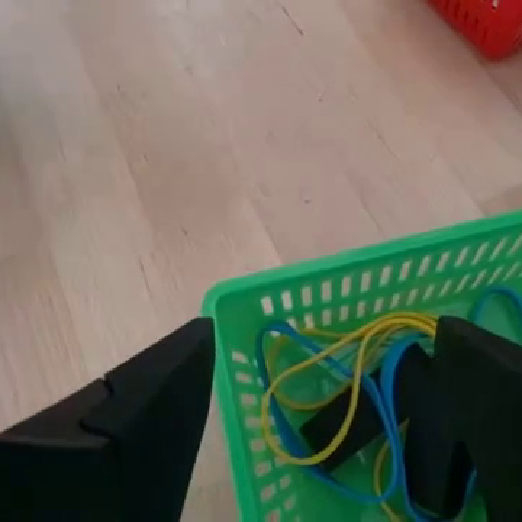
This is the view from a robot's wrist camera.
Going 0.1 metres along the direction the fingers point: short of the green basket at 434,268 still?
No.
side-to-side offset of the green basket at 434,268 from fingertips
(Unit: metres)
0.043 metres right.
